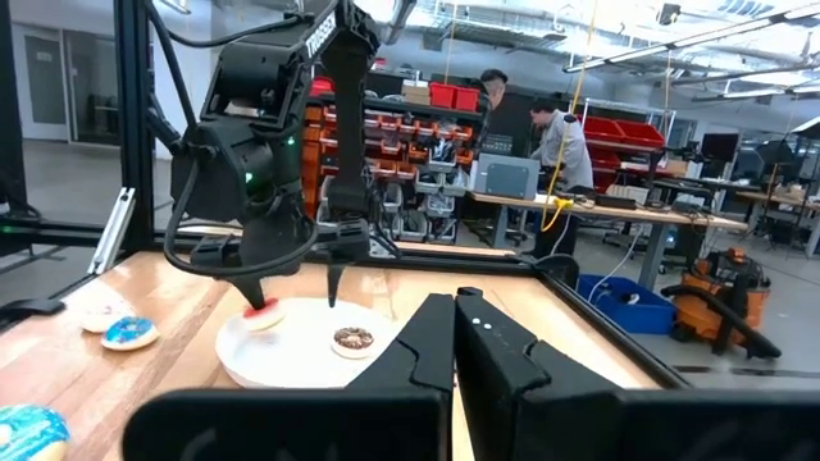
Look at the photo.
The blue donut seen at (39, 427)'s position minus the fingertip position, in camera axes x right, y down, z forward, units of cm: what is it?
(-26.2, 11.2, 16.6)
